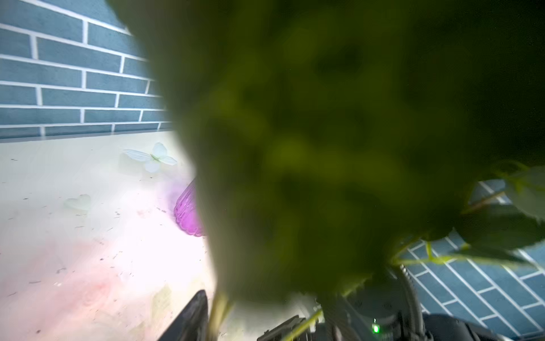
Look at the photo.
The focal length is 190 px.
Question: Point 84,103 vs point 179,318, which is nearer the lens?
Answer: point 179,318

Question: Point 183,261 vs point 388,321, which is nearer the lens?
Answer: point 388,321

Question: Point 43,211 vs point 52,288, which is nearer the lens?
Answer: point 52,288

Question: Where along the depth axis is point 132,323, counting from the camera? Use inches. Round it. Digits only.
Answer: 11

